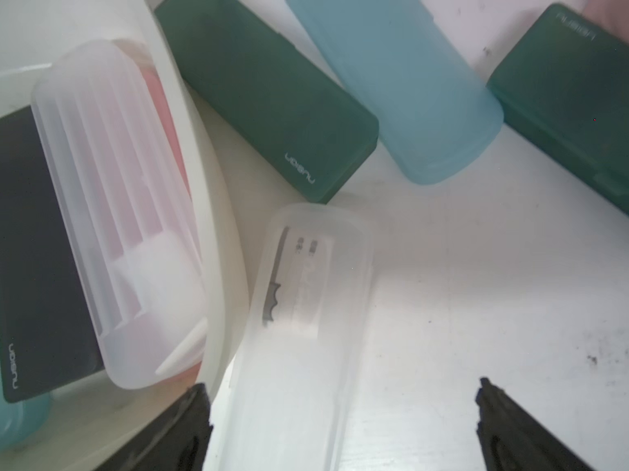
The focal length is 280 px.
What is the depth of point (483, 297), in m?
0.182
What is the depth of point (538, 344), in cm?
17.5
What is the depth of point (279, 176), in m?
0.207
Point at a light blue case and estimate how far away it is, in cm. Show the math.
Position in the image: (395, 62)
Endpoints: (355, 97), (444, 36)
Apparent size = sqrt((444 - 355)**2 + (97 - 36)**2) = 108 px
True size ~ 7.4 cm
Depth = focal length * true size / apparent size = 280 * 7.4 / 108 = 19.2 cm
